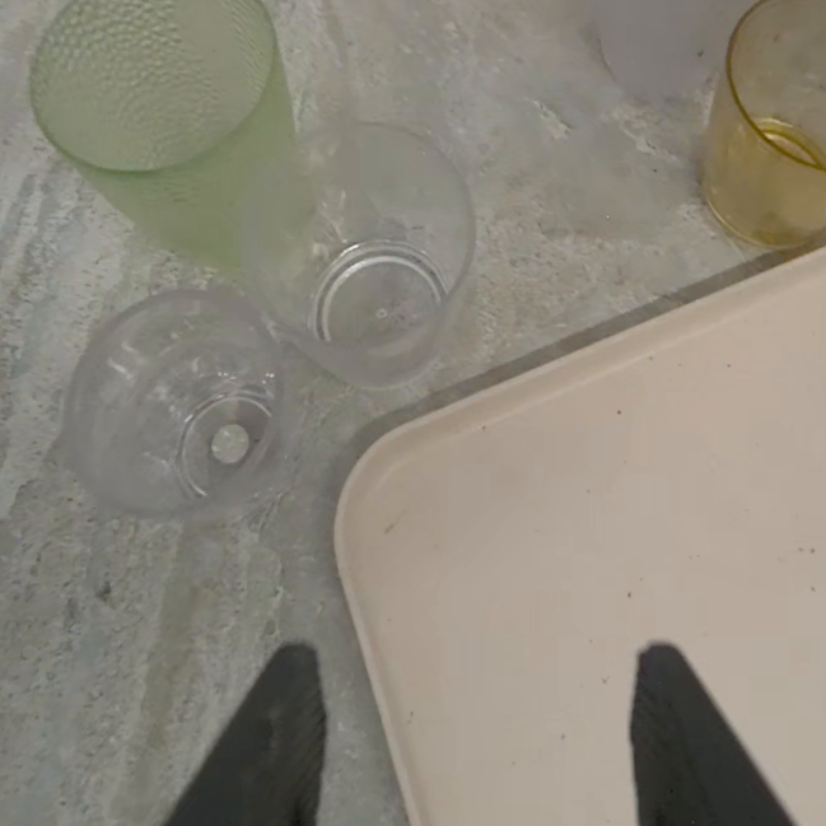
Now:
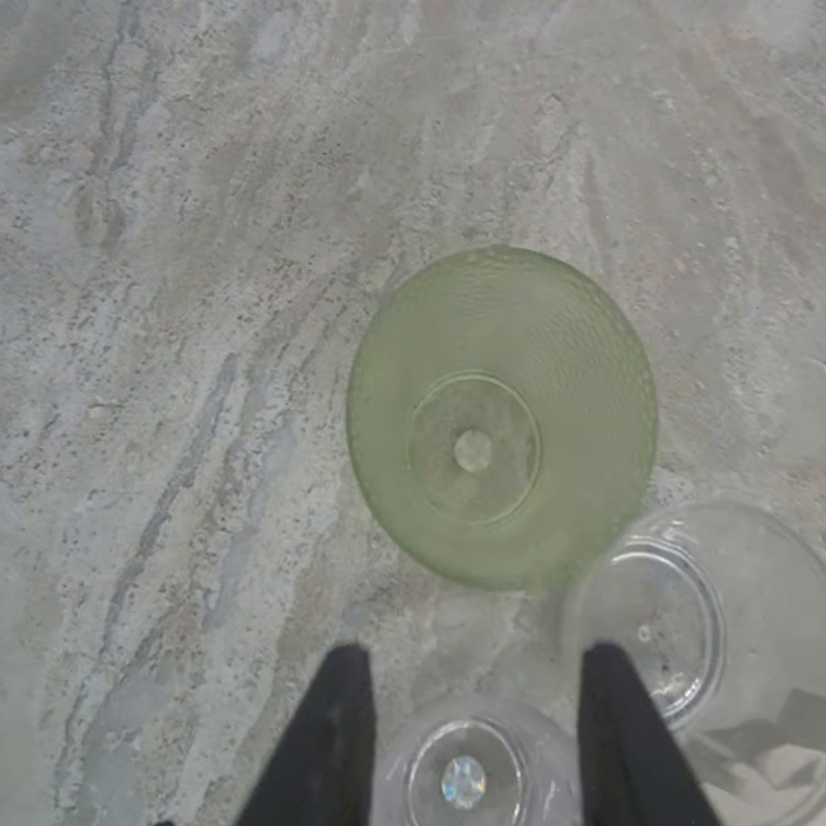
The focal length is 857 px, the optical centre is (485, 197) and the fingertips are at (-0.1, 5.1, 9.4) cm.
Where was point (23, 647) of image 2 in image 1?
out of view
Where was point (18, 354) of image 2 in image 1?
out of view
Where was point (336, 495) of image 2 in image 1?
[120, 262]
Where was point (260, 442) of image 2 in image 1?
[55, 234]
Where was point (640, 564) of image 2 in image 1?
[378, 267]
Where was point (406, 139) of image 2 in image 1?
out of view
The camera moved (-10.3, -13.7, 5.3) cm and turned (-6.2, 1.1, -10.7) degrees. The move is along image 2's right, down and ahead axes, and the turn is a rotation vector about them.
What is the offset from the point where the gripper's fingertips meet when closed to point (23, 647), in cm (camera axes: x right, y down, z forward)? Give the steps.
Match in image 1: out of view, so can't triangulate
Depth by eye ≈ 26.9 cm
Right of the camera ≈ -14.5 cm
Down from the camera ≈ 13.2 cm
Offset = (right, down, depth) − fingertips = (-14.5, 13.2, 26.9) − (-0.1, 5.1, 9.4) = (-14.4, 8.1, 17.5) cm
If I closed now, would that point be between the fingertips? no
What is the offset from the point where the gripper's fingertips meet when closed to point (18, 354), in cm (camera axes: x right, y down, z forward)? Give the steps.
Match in image 1: out of view, so can't triangulate
Depth by eye ≈ 29.8 cm
Right of the camera ≈ -16.2 cm
Down from the camera ≈ 5.1 cm
Offset = (right, down, depth) − fingertips = (-16.2, 5.1, 29.8) − (-0.1, 5.1, 9.4) = (-16.1, 0.0, 20.4) cm
If I closed now, would that point be between the fingertips? no
